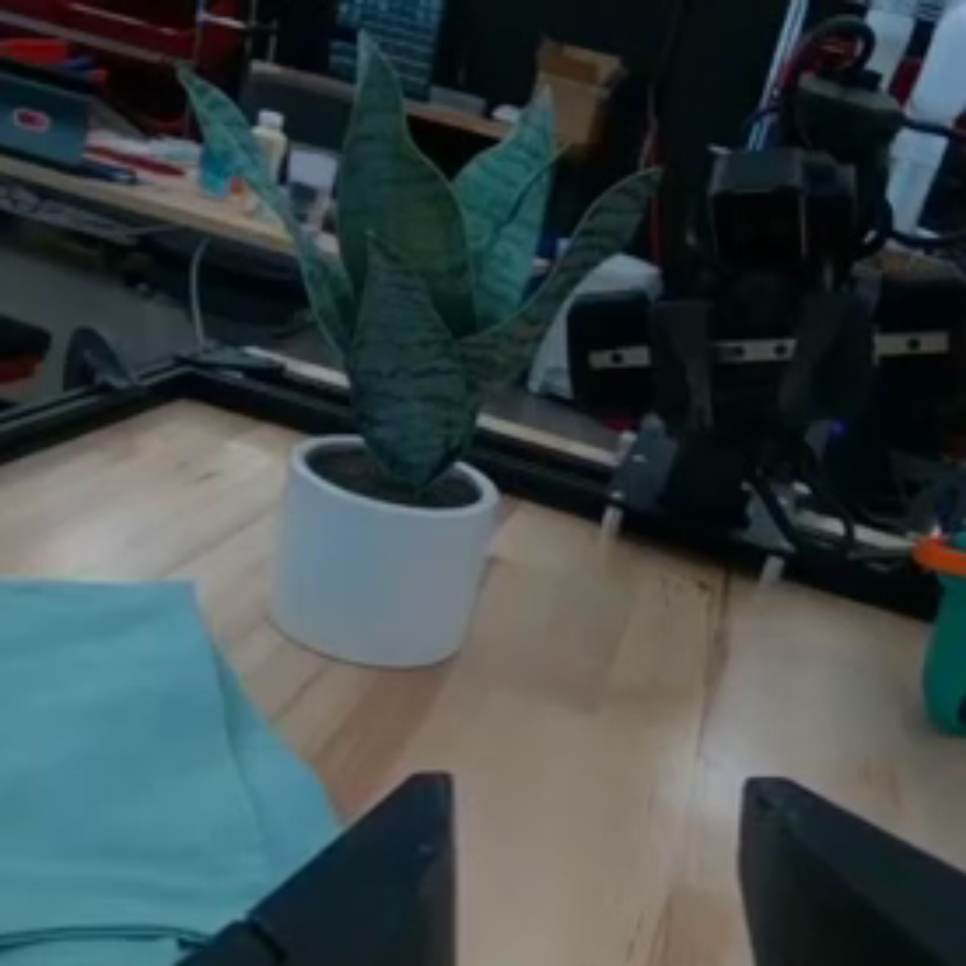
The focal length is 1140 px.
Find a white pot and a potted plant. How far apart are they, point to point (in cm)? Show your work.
White pot: at (376, 575), depth ≈ 47.8 cm
Potted plant: at (432, 313), depth ≈ 42.5 cm
Offset in the image plane ≈ 9.9 cm
Depth offset = 47.8 - 42.5 = 5.3 cm
Total distance = sqrt(offset in the image plane^2 + depth offset^2) = sqrt(9.9^2 + 5.3^2) = 11.2 cm
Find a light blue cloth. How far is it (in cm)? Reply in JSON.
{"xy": [75, 806], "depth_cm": 34.3}
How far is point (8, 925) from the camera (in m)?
0.290
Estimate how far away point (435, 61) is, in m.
4.443
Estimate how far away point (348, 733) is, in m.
0.442
